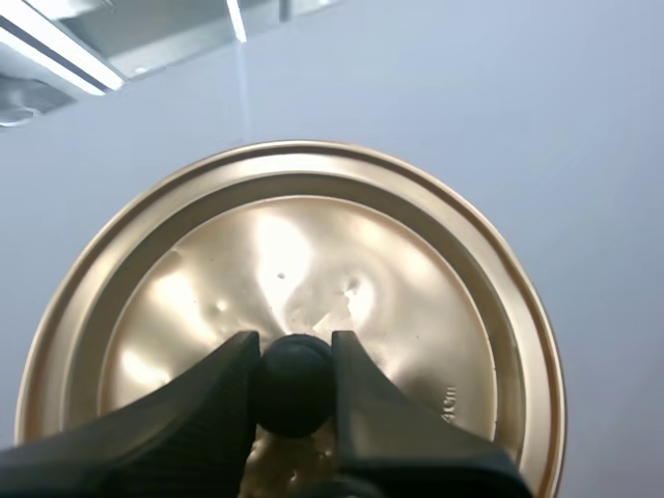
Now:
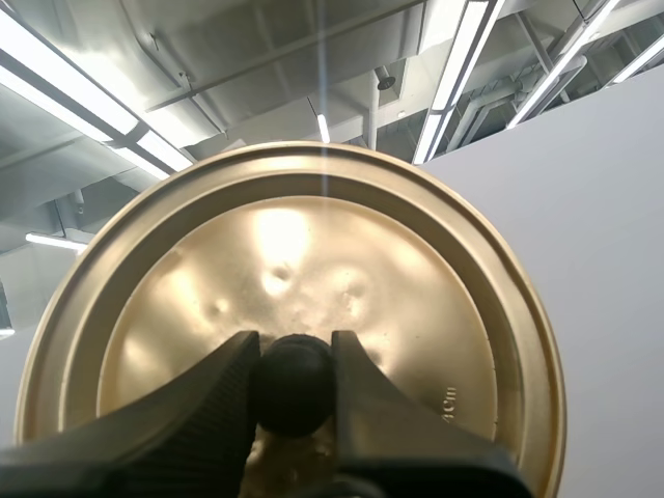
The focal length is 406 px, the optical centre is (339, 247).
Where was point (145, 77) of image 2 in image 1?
out of view
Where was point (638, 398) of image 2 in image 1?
hidden
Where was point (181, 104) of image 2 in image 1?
out of view
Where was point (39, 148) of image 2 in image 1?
out of view
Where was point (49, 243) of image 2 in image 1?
out of view
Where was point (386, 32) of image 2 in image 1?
out of view
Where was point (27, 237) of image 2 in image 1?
out of view
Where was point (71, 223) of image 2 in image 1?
out of view
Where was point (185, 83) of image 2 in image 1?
out of view
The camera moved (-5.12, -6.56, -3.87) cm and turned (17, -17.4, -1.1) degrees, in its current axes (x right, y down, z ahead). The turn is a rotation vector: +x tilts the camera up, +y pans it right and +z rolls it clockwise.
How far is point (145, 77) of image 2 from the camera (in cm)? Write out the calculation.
In image 1: out of view, so can't triangulate
Estimated depth ≈ 200.7 cm
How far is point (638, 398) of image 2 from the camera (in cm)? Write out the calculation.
In image 1: hidden, so can't triangulate
Estimated depth ≈ 37.4 cm
